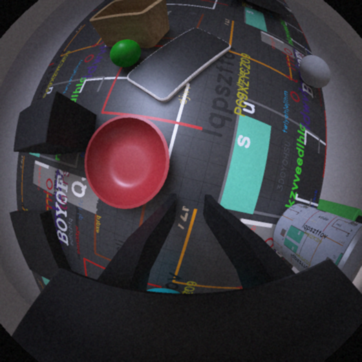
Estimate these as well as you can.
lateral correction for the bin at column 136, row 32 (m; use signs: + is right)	-0.066
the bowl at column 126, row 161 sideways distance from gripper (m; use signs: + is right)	-0.067
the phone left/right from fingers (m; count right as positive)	-0.014
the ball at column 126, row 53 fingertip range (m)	0.188
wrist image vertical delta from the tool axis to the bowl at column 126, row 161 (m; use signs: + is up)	0.042
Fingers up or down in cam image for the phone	up
